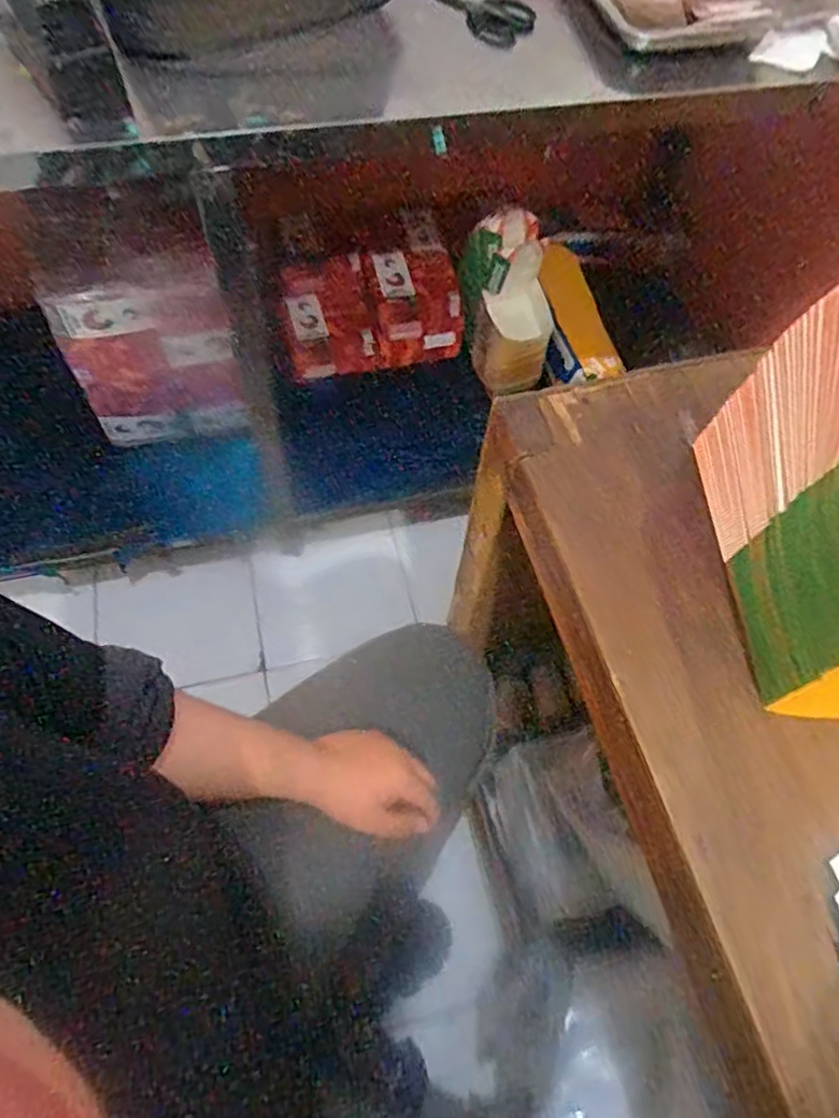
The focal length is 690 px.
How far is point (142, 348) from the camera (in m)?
1.14
